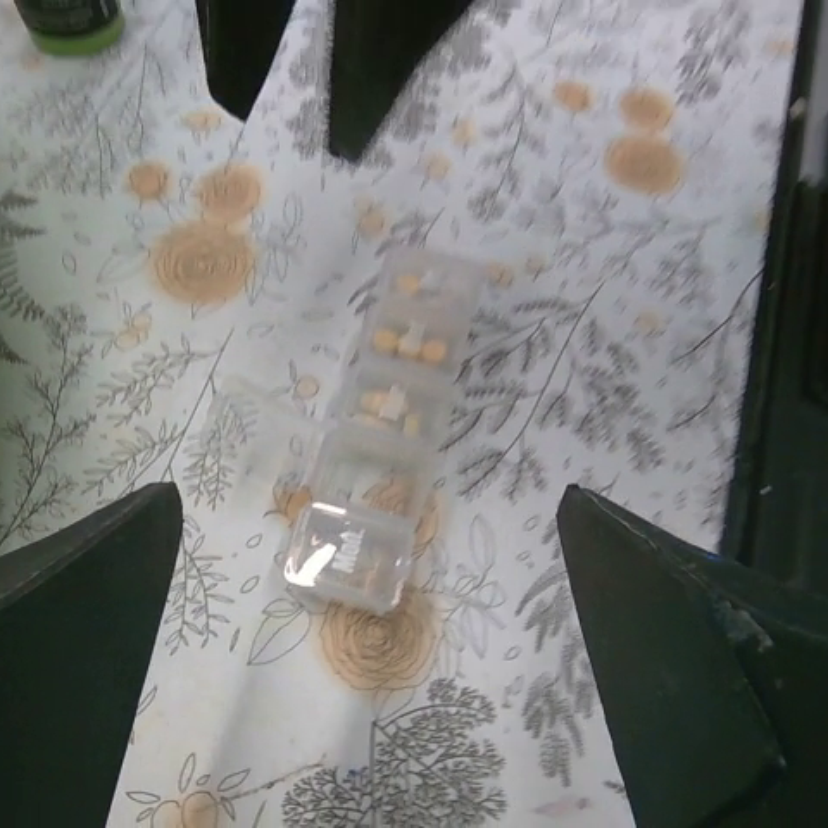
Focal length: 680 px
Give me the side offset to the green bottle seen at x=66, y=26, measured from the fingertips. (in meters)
Left by 0.154 m
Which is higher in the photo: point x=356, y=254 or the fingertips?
Point x=356, y=254
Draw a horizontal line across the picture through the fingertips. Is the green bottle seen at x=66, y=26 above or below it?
Above
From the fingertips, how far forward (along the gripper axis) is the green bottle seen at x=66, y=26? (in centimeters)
~27.9 cm
